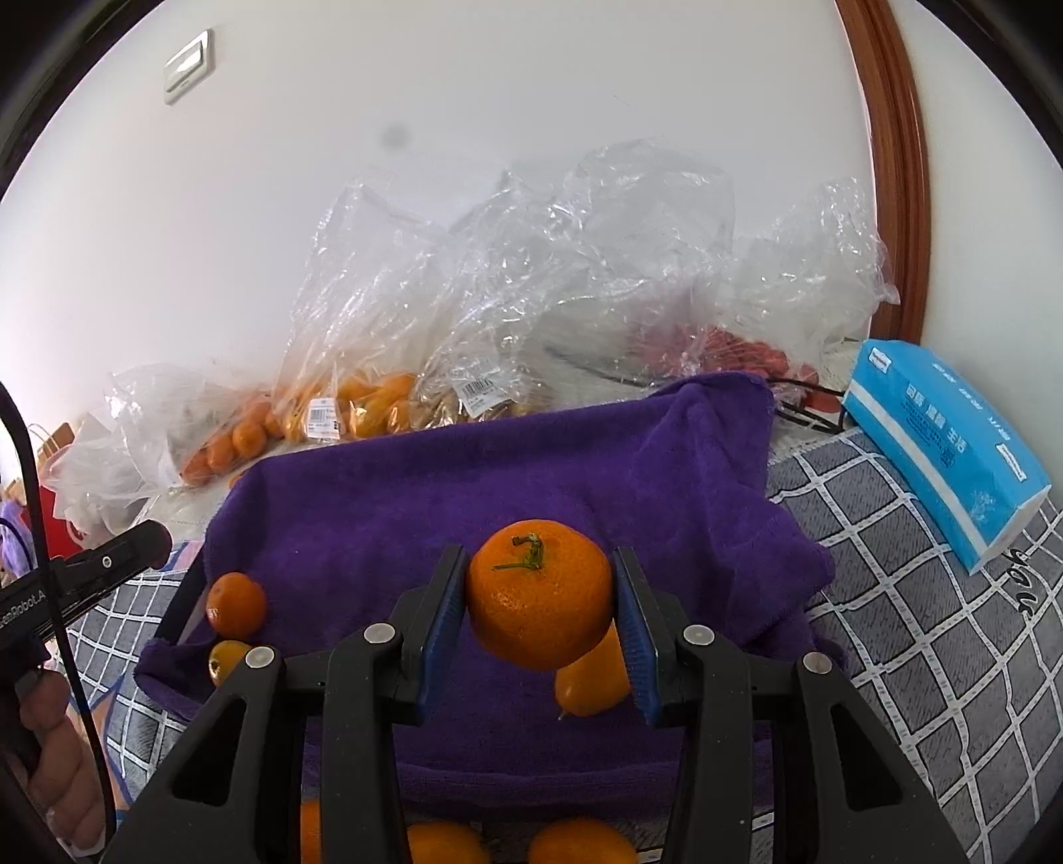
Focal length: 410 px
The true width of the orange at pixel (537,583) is 3.7 cm.
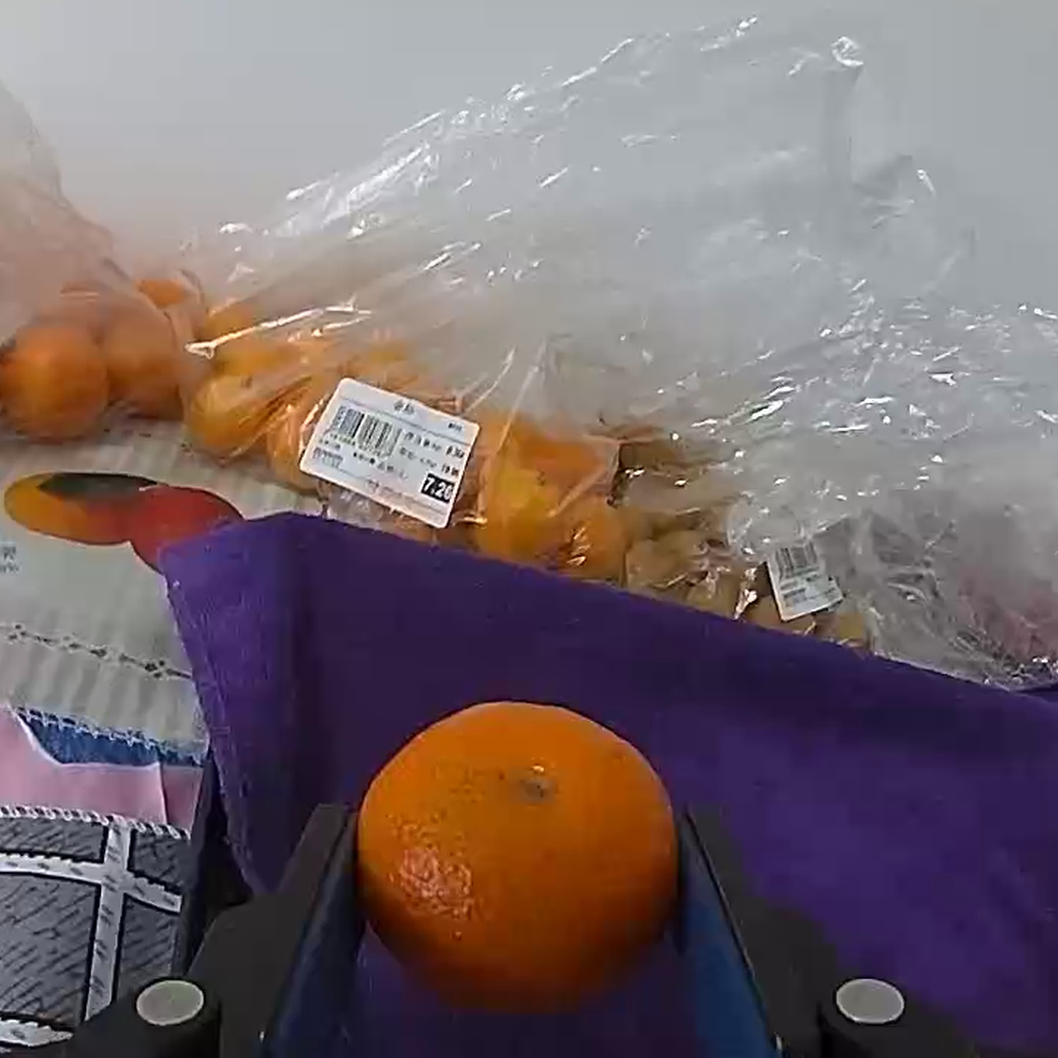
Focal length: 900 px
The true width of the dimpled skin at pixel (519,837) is 3.8 cm.
